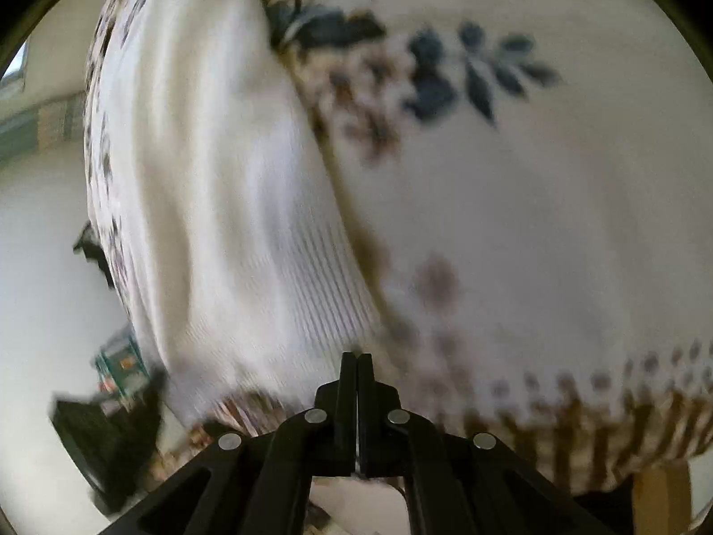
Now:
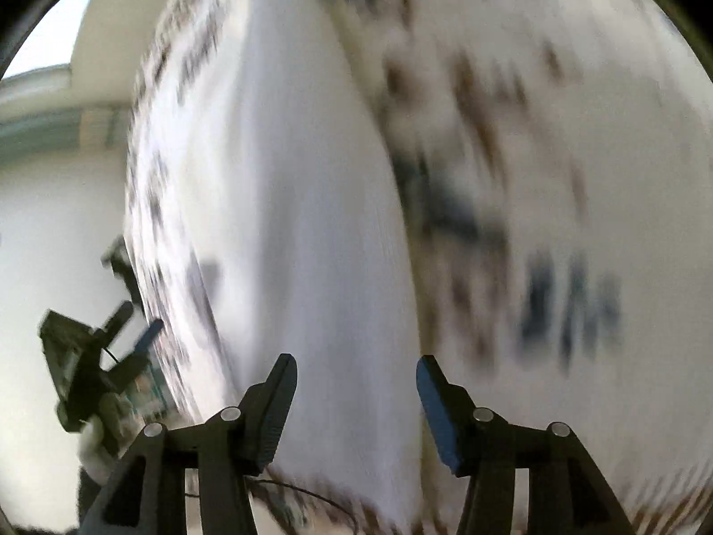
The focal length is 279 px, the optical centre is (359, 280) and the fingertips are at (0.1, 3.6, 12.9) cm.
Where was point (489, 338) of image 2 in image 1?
[384, 126]
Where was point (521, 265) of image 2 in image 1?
[402, 46]
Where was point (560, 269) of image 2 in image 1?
[447, 40]
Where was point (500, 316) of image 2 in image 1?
[391, 98]
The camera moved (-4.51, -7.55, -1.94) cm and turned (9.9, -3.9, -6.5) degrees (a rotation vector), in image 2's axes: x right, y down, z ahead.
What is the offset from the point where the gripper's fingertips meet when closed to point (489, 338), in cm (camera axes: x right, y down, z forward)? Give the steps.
Same point in image 1: (384, 126)
Lens distortion: too large to triangulate
Depth by eye: about 13.8 cm
Right of the camera: about 7.1 cm
Down from the camera: about 3.2 cm
From the fingertips = (right, down, depth) - fingertips = (7.1, 3.2, 13.8) - (0.1, 3.6, 12.9) = (7.0, -0.4, 0.9) cm
Would the fingertips close on that exact spot? no
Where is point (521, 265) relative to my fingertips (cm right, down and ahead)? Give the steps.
Same point in image 1: (402, 46)
Lens distortion: too large to triangulate
Depth by eye: about 12.1 cm
Right of the camera: about 8.0 cm
Down from the camera: about -0.8 cm
From the fingertips = (right, down, depth) - fingertips = (8.0, -0.8, 12.1) - (0.1, 3.6, 12.9) = (7.9, -4.4, -0.8) cm
Would the fingertips close on that exact spot? no
